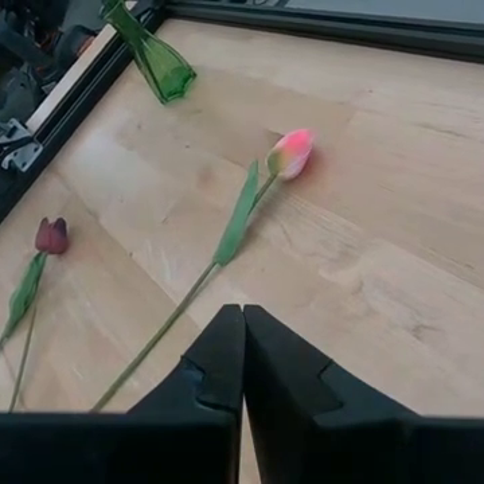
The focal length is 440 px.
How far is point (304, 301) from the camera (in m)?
0.327
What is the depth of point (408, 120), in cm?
34.8
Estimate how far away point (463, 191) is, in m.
0.297
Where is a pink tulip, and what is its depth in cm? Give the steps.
Position in the image: (292, 148)
Opposite edges: (278, 176), (302, 129)
Size in pixels = sqrt((302 - 278)^2 + (176 - 129)^2) = 53 px
Physical size: about 4.3 cm
Distance from the camera = focal length * physical size / size in pixels = 440 * 4.3 / 53 = 35.7 cm
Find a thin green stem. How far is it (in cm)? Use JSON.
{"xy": [118, 382], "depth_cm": 39.2}
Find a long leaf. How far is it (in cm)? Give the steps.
Position in the image: (235, 229)
Opposite edges: (220, 265), (258, 174)
Size in pixels = sqrt((258 - 220)^2 + (265 - 174)^2) = 99 px
Physical size: about 9.2 cm
Distance from the camera = focal length * physical size / size in pixels = 440 * 9.2 / 99 = 40.9 cm
